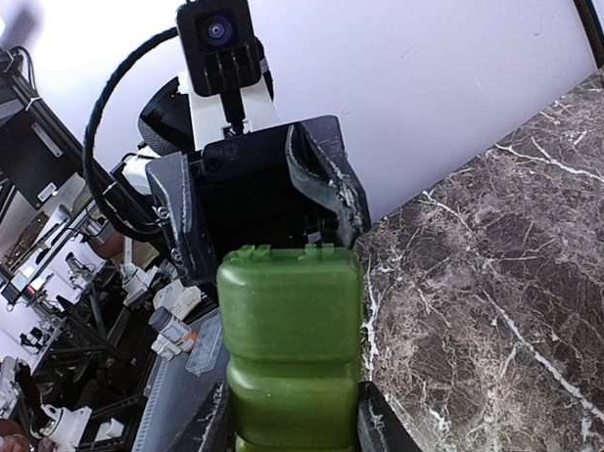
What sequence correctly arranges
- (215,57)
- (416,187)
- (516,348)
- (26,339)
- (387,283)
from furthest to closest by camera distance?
1. (26,339)
2. (416,187)
3. (387,283)
4. (516,348)
5. (215,57)

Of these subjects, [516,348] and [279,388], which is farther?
[516,348]

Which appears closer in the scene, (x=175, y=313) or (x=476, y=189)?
(x=476, y=189)

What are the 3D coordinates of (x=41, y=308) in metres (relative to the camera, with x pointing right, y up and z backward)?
(-2.334, -0.744, -2.319)

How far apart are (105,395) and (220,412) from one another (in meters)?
3.003

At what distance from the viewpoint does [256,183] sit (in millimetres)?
171

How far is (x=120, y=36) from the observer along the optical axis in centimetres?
46.8

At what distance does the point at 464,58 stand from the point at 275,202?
0.529 metres

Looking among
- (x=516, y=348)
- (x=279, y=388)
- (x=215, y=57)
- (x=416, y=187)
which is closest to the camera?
(x=279, y=388)

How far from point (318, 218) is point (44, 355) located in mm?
3387

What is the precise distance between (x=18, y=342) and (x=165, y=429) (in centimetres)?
339.8

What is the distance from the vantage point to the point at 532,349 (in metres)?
0.255

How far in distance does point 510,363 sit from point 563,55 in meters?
0.621

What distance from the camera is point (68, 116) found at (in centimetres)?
52.9

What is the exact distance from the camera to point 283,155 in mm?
168

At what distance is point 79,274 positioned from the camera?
9.557ft

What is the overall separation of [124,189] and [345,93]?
1.274 feet

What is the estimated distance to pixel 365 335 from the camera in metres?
0.416

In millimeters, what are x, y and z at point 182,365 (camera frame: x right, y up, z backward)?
(-250, -294, -635)

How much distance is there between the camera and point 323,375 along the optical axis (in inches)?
3.16

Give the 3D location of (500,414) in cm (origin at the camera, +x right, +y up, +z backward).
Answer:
(17.9, -16.7, -23.1)

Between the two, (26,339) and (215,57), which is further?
(26,339)

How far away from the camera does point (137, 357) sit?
2765 mm
